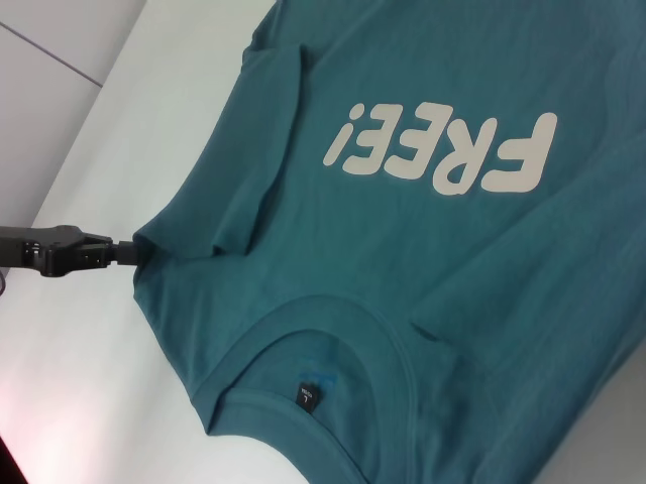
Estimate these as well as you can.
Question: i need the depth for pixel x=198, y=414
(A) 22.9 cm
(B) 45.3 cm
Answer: (B)

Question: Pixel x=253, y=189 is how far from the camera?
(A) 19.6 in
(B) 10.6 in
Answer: (A)

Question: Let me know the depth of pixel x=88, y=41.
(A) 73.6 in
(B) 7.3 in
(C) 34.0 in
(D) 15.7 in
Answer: (C)

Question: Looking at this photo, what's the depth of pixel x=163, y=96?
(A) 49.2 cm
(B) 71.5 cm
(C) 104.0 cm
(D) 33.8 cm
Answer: (B)

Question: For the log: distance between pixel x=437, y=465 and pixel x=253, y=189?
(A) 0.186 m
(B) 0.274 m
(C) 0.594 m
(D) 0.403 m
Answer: (B)

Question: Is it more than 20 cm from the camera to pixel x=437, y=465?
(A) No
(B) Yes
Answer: (B)

